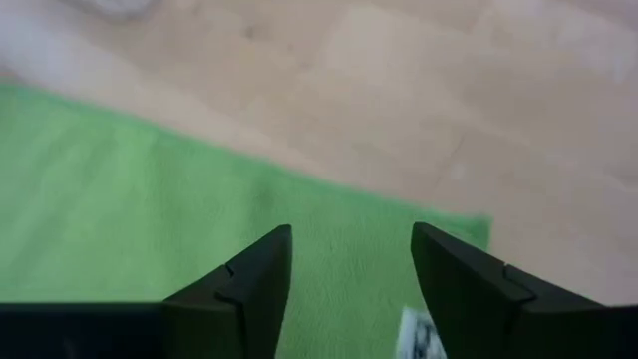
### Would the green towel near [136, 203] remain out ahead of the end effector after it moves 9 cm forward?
no

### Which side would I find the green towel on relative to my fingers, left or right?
left

